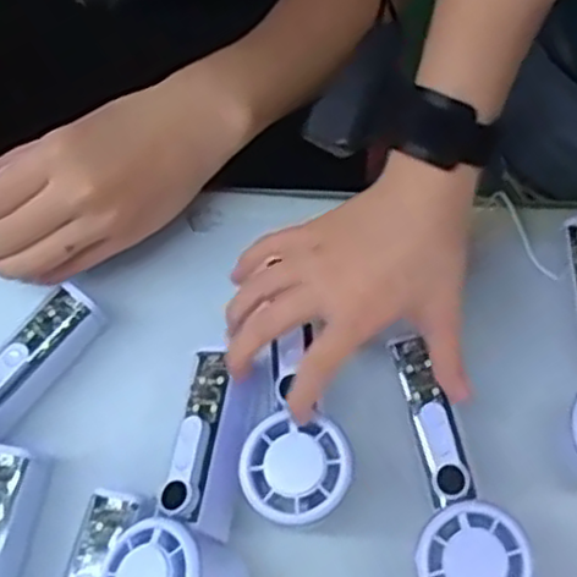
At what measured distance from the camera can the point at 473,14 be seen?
385mm

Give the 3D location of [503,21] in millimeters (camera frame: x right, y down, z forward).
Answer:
(104, -130, 385)

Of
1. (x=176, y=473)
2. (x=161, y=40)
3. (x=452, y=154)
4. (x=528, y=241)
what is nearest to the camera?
(x=452, y=154)

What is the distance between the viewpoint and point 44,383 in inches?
19.57

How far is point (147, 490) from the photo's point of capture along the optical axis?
51.0 centimetres

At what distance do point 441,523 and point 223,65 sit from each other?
294 millimetres

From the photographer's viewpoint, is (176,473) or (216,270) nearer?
(176,473)

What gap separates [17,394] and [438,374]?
9.33 inches

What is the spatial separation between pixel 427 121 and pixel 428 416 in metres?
0.160

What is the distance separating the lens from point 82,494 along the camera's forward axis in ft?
1.650

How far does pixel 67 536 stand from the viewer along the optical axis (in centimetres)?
49.4

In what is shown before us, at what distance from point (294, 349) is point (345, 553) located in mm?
122

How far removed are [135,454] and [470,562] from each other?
0.209 m

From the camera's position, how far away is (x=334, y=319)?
16.58 inches

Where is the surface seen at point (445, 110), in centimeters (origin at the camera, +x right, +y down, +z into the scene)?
(7.9, -9.0, 40.6)

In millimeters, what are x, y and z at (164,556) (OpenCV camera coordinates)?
(-59, 129, 424)

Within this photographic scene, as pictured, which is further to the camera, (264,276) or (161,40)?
(161,40)

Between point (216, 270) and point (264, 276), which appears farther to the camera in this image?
point (216, 270)

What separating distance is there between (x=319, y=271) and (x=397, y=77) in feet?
0.361

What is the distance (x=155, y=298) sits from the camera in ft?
1.743

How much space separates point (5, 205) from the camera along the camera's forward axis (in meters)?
0.454

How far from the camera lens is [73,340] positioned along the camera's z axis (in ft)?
1.633

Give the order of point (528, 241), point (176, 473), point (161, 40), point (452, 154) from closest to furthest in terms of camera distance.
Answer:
point (452, 154)
point (176, 473)
point (528, 241)
point (161, 40)
